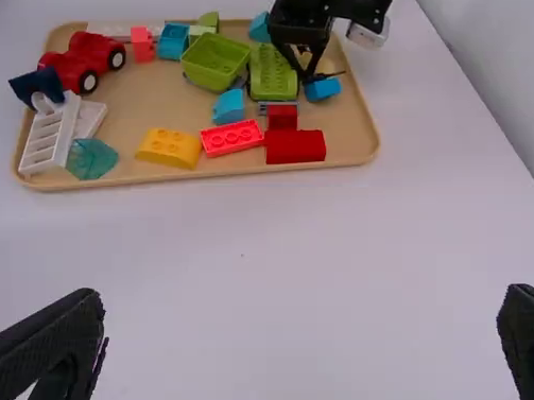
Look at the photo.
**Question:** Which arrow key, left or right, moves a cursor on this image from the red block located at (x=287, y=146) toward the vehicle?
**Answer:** left

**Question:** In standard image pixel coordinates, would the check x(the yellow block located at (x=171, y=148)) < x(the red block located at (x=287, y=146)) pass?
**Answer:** yes

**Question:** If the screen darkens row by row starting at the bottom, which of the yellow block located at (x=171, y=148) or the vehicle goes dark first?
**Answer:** the yellow block

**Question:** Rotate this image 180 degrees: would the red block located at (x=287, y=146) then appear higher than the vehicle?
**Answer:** yes

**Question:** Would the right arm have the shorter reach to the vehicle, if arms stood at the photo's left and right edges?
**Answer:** no

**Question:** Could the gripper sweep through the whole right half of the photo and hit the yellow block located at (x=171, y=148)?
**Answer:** no

